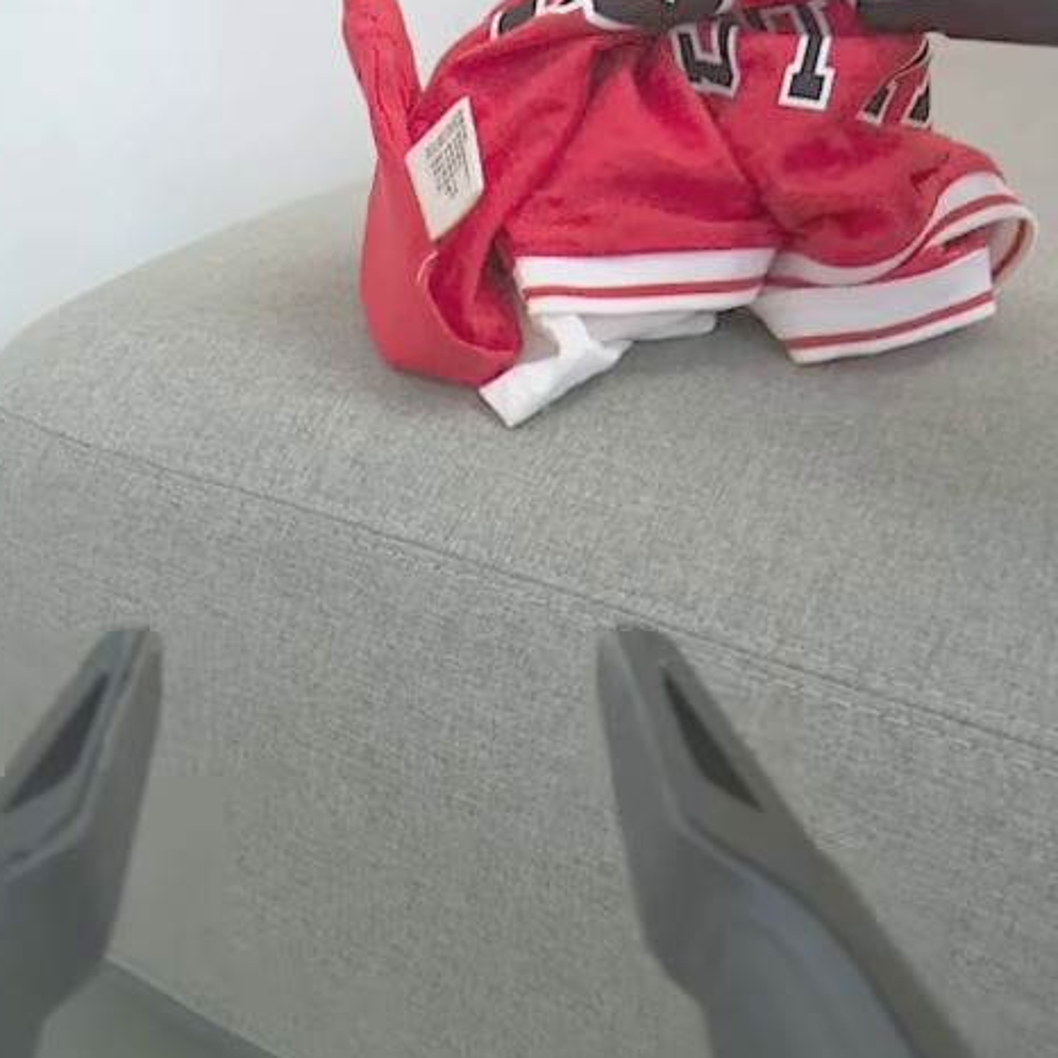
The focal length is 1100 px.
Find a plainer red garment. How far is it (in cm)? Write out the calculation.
Location: (666, 160)
Edge pixels: (367, 215), (929, 119)
Apparent size = √((929 − 367)² + (215 − 119)²) = 570 px
Actual size ≈ 16.3 cm
Depth = focal length × actual size / apparent size = 1100 × 16.3 / 570 = 31.5 cm
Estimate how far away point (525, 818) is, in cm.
29.2
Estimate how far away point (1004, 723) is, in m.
0.248
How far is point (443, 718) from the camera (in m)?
0.298
